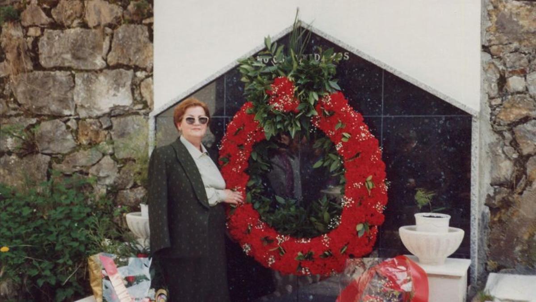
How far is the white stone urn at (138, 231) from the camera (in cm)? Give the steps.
Edge pixels: (137, 211), (143, 247)
Physical size: about 26.3 cm
Size in the image = sqrt((143 - 137)^2 + (247 - 211)^2) = 36 px
Focal length: about 630 px
Depth = focal length * physical size / size in the image = 630 * 26.3 / 36 = 460.2 cm
